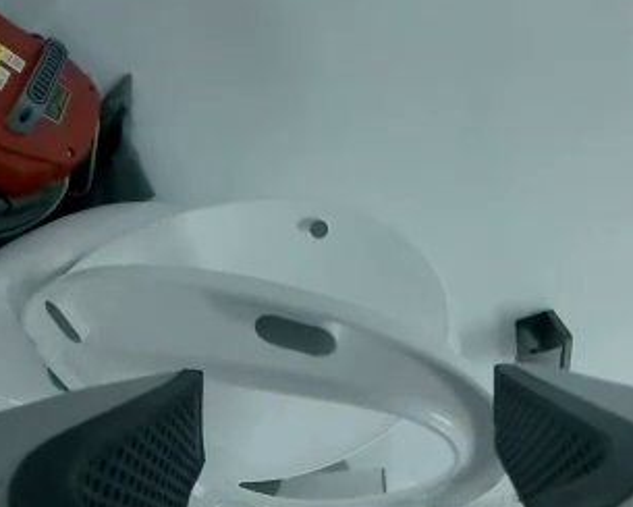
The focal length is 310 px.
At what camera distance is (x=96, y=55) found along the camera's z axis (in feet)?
1.724

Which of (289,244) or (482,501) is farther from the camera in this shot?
(482,501)

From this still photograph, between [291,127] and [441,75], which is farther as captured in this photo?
[291,127]

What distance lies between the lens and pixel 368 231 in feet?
0.875

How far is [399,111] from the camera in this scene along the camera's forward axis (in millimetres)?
506

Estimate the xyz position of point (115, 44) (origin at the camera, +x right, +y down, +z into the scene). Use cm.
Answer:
(-42.6, -41.2, 51.3)

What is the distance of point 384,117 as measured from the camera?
51.5cm

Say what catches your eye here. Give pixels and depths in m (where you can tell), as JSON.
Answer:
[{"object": "lid", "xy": [312, 246], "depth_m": 0.269}, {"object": "raised seat", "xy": [171, 312]}]

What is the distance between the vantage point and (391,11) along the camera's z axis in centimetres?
42.8

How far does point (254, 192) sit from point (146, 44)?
1.214 feet

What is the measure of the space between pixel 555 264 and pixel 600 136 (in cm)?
30.0

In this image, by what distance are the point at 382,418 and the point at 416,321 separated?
0.151m

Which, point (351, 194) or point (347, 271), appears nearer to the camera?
point (347, 271)

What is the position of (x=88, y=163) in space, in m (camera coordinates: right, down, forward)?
(-0.396, -0.145, 0.473)

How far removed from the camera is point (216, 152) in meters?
0.590

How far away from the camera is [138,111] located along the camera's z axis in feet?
1.873

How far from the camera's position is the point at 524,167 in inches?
20.11

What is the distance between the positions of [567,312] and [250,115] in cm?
86.8
